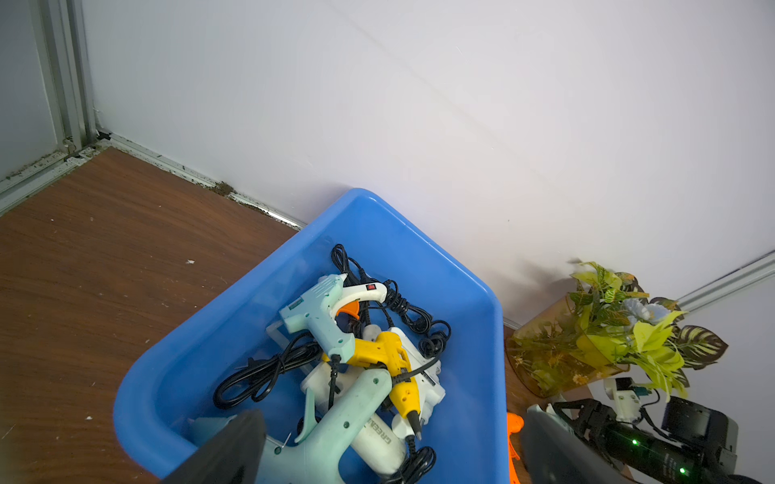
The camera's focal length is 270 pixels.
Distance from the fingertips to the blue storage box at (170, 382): 171 mm.
